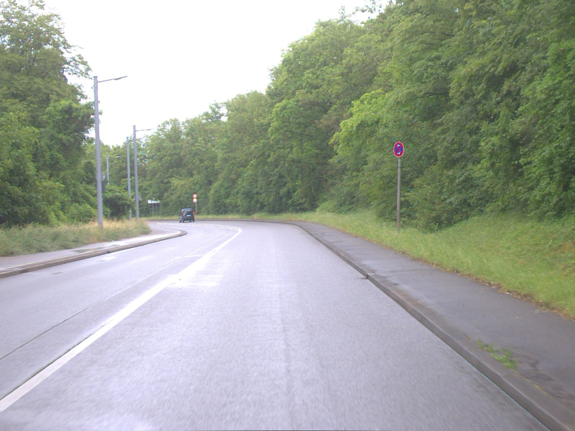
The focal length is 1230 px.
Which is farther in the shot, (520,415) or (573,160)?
(573,160)

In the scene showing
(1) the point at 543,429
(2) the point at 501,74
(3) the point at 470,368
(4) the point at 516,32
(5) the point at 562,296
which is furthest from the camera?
(2) the point at 501,74

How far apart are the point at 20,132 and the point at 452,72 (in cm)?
1916

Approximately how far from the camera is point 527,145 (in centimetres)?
3349

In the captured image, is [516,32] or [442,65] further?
[442,65]

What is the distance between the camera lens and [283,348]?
40.9ft

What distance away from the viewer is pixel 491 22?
1429 inches

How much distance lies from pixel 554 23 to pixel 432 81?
1953 centimetres

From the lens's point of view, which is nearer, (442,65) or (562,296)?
(562,296)

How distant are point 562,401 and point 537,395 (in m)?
0.38

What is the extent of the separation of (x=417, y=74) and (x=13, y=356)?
3995 cm

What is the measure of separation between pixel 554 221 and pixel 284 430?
2213 cm

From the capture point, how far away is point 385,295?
18.7 metres

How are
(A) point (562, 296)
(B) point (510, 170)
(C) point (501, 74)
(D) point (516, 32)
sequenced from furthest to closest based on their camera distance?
(C) point (501, 74) → (B) point (510, 170) → (D) point (516, 32) → (A) point (562, 296)

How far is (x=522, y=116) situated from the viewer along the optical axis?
32.8 m

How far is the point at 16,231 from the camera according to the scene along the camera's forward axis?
4353 centimetres

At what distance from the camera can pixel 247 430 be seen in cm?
809

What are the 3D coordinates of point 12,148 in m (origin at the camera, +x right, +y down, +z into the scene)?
(-11.64, -2.83, 52.14)

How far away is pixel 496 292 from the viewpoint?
1704 cm

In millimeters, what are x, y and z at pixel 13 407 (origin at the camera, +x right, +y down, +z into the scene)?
(-1982, 1381, 8900)

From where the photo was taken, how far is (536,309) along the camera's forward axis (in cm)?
1454

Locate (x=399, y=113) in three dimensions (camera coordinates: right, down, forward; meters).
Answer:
(4.78, -4.33, 52.44)

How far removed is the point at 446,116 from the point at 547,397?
37231 mm
